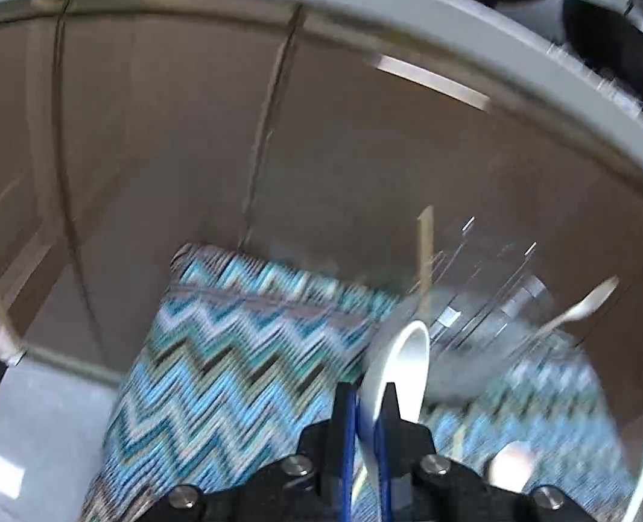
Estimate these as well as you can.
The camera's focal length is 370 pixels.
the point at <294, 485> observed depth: 0.07 m.
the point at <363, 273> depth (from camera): 0.45 m.
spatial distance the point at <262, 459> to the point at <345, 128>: 0.30 m.
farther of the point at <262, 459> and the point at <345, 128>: The point at <345, 128>.
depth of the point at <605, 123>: 0.28 m.
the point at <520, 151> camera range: 0.33 m.
